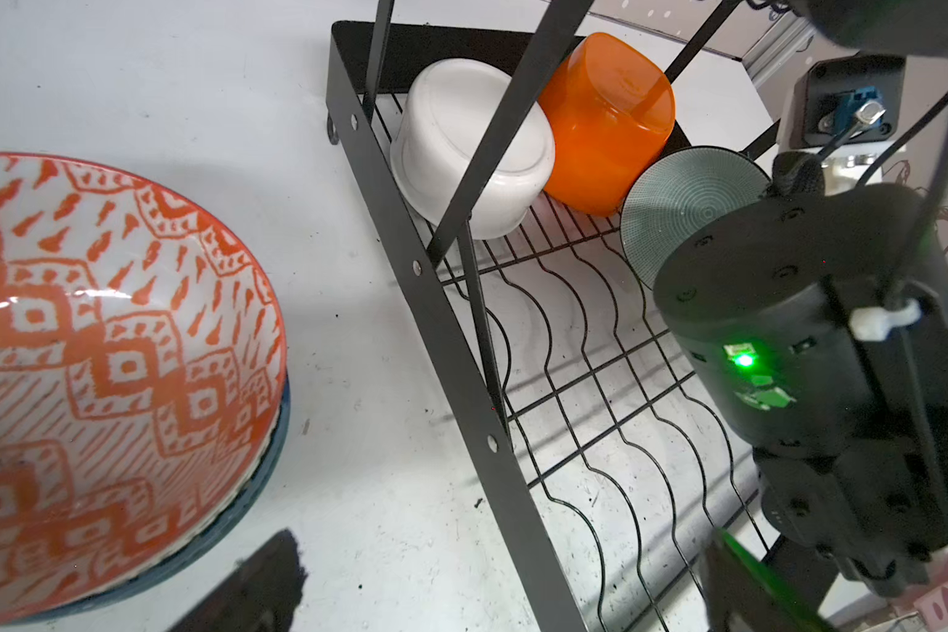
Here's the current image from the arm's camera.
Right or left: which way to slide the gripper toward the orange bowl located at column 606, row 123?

Right

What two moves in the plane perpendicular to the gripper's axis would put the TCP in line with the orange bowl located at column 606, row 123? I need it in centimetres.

Right by 7.8 cm, up by 6.7 cm

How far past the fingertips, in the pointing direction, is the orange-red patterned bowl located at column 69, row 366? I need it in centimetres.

Around 6.3 cm

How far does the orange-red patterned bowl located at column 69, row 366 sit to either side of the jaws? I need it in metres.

Left by 0.150 m

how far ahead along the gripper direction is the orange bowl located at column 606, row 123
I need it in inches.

Around 9.7 in

